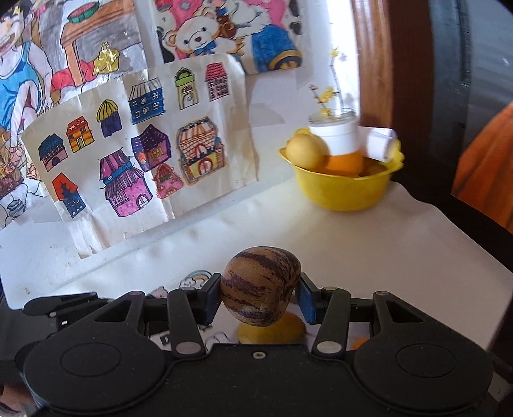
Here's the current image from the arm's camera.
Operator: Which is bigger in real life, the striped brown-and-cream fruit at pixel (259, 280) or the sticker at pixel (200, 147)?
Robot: the sticker
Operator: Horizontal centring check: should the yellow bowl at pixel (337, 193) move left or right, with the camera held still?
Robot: left
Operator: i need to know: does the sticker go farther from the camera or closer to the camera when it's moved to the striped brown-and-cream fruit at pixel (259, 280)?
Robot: closer
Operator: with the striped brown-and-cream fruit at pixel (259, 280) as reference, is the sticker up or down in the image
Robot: up
